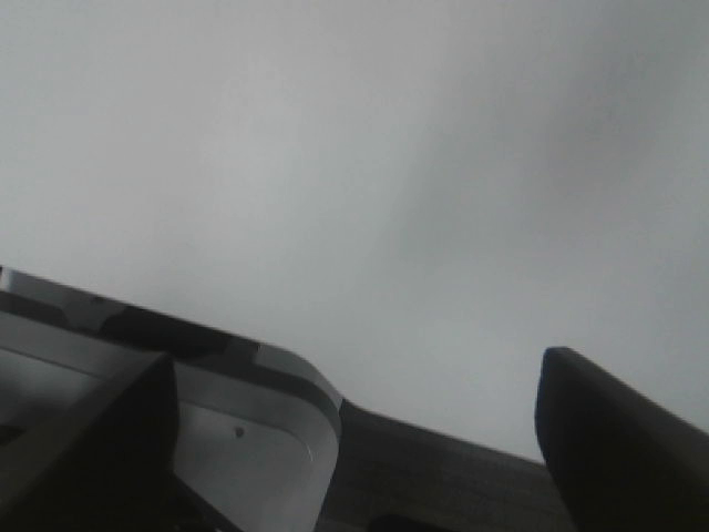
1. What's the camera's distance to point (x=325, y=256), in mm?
roughly 332 mm
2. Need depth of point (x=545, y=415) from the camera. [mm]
roughly 116 mm
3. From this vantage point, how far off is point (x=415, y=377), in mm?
roughly 347 mm
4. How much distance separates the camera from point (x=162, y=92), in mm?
roughly 314 mm
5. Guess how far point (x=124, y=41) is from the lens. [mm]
roughly 308 mm
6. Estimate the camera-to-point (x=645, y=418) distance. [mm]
roughly 88 mm
